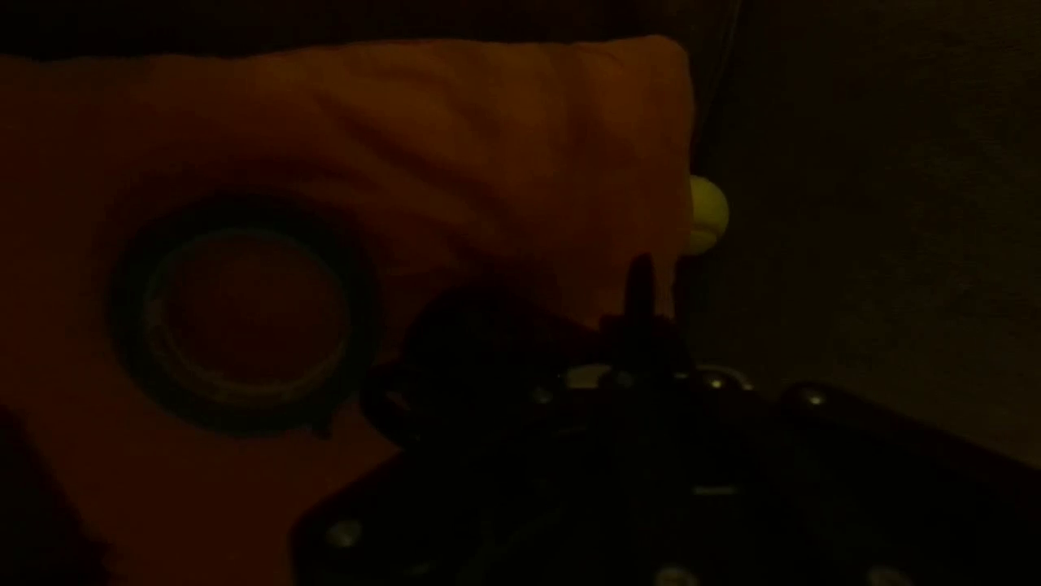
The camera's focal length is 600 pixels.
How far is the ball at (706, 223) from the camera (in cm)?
43.1
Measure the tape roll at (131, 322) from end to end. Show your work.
Actual size ≈ 10.5 cm
Edges: (212, 428), (273, 201)
Apparent size = √((273 - 212)² + (428 - 201)²) = 235 px
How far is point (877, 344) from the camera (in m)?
0.393
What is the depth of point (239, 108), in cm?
25.8
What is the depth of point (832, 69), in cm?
36.6
